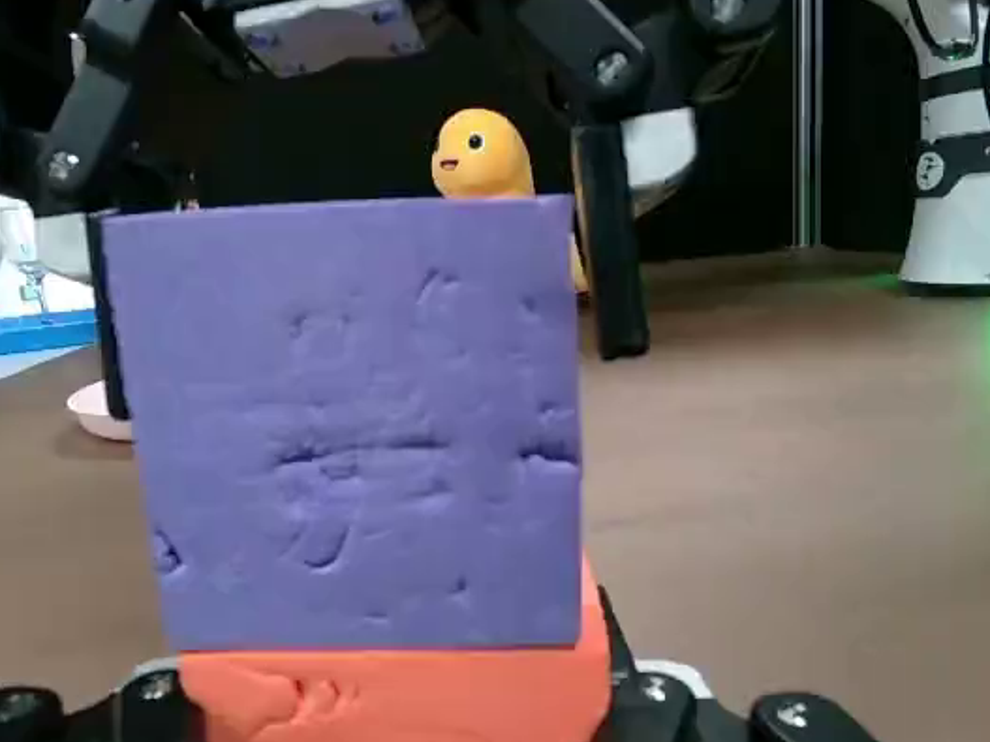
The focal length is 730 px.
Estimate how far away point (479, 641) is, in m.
0.099
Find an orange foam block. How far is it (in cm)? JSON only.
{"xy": [312, 731], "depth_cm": 10.1}
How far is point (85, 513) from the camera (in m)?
0.337
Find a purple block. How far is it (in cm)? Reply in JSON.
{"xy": [350, 372], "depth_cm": 9.1}
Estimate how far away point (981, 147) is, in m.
0.666
